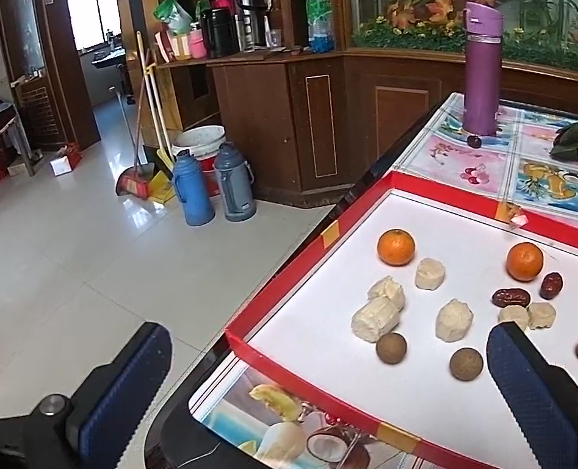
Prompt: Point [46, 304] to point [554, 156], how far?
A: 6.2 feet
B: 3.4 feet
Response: A

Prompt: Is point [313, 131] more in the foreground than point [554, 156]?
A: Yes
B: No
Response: B

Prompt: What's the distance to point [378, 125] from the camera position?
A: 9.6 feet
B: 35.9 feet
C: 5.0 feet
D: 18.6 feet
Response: C

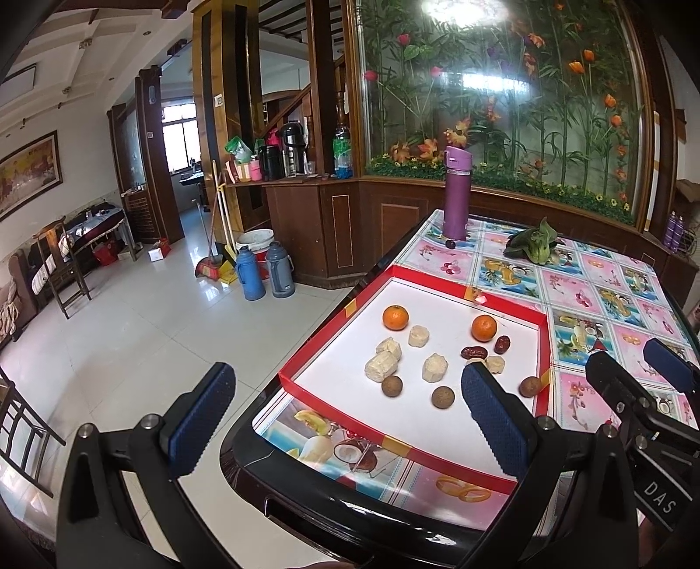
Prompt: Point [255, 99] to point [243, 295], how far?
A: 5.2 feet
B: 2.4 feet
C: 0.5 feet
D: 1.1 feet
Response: A

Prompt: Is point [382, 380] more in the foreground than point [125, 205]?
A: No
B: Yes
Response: B

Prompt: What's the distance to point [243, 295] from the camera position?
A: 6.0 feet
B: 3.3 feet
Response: A

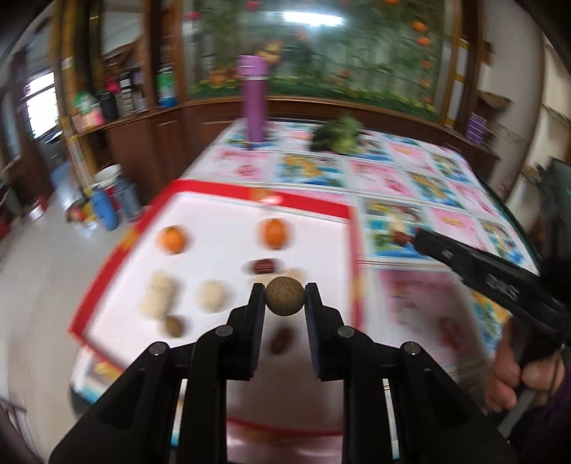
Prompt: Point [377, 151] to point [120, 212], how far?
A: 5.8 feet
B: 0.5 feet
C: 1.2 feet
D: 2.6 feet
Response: A

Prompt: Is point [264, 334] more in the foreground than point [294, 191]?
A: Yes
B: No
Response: A

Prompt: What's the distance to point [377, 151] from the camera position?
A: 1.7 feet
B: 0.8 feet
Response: A

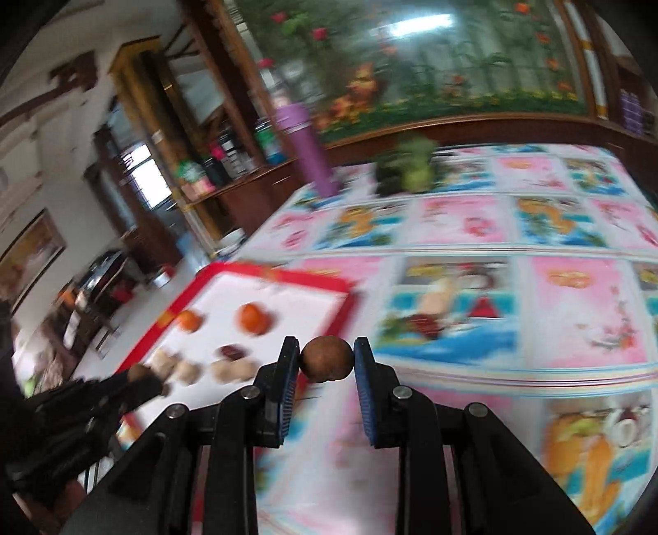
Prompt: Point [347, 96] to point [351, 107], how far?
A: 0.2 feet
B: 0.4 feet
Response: A

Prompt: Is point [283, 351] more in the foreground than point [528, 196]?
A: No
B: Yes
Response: B

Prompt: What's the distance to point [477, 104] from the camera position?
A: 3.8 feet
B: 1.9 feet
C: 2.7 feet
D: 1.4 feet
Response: C

